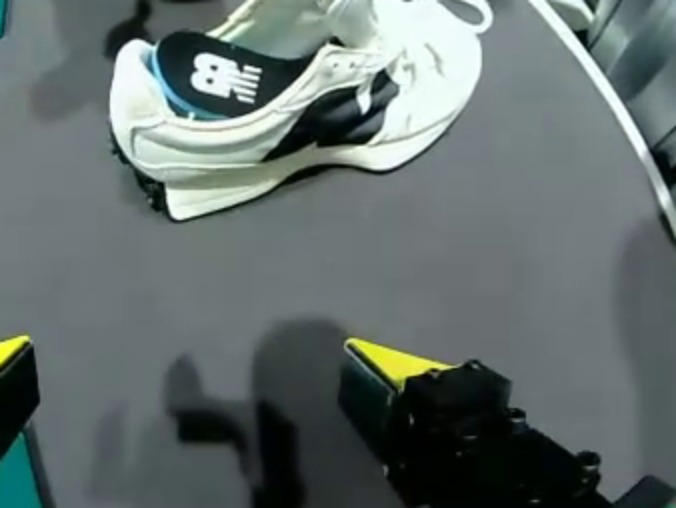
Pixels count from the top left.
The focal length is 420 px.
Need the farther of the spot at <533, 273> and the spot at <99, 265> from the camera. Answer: the spot at <533, 273>
